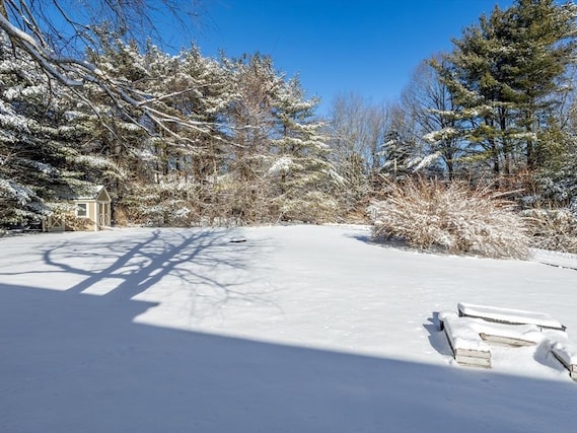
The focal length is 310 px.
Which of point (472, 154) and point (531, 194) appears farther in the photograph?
point (472, 154)

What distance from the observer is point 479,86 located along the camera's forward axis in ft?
47.4

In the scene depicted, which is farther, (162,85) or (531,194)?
(162,85)

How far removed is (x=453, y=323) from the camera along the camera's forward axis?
2498mm

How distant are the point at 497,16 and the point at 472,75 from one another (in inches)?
99.3

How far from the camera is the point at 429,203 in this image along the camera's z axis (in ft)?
24.4

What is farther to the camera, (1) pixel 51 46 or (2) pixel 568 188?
(2) pixel 568 188

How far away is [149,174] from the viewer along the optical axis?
17086 mm

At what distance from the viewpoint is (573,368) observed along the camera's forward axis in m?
1.95

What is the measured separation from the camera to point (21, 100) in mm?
10891

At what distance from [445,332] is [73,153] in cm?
1509

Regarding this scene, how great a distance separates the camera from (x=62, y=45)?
8.12ft

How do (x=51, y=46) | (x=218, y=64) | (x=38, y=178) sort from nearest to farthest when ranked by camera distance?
(x=51, y=46)
(x=38, y=178)
(x=218, y=64)

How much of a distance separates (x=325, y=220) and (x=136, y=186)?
9.99 metres

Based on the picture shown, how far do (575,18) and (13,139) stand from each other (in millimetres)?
21492

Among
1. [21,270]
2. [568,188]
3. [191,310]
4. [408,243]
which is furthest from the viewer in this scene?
[568,188]

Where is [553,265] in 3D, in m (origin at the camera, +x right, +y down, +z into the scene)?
(5.55, 1.02, 6.27)

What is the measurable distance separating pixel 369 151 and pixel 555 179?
12526 mm

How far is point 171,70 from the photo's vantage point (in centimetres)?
1547

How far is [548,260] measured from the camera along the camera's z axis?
6.94 meters

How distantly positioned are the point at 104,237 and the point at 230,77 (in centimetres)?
1148

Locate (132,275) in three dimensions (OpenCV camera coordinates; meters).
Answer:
(-2.26, 0.85, 4.58)

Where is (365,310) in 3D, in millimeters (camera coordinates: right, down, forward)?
(822, 1002, 3256)
